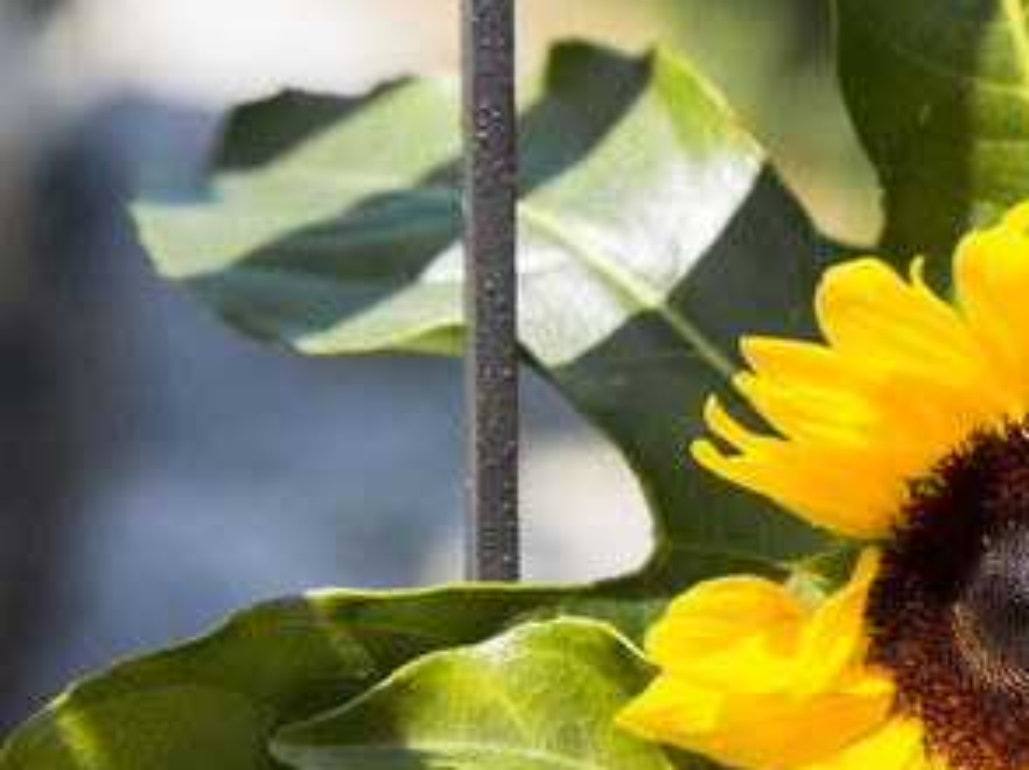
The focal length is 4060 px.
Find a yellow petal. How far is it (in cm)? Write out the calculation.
Location: (754, 722)
Edge pixels: (621, 719), (880, 722)
Span in the image = sqrt((880 - 621)^2 + (722 - 719)^2) = 259 px
True span ≈ 3.9 cm
Distance from the camera = focal length * true span / span in the image = 4060 * 3.9 / 259 = 61.1 cm
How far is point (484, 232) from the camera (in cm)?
67.0
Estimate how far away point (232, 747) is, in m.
0.655
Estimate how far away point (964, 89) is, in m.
0.682
